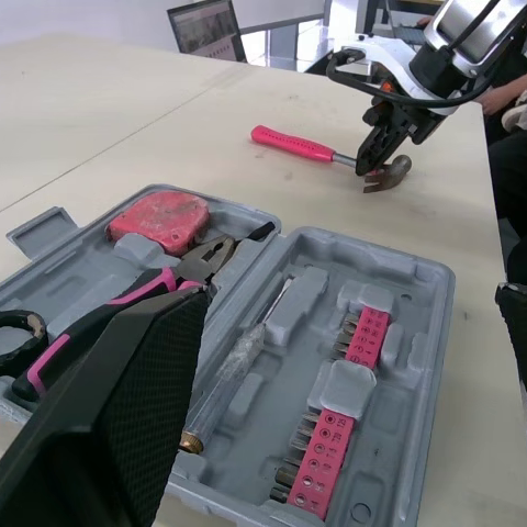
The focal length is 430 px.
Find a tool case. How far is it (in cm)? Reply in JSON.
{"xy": [345, 275], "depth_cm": 30.1}
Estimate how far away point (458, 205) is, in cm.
41.6
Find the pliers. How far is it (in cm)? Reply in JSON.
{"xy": [201, 264], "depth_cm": 28.2}
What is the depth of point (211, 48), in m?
1.01
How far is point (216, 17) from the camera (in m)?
1.03
